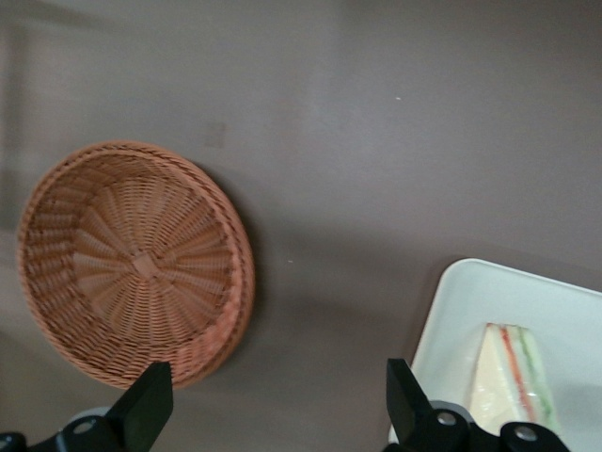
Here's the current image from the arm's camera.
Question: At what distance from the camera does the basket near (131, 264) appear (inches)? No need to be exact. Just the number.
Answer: 18

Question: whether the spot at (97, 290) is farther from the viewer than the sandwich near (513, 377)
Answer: Yes.

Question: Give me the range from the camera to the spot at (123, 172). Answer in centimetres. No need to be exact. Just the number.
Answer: 44

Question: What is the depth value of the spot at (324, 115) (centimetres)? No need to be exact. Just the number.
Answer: 41

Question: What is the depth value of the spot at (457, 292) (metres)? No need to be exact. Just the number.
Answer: 0.42

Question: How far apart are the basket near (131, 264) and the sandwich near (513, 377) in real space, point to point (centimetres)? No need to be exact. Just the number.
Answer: 47

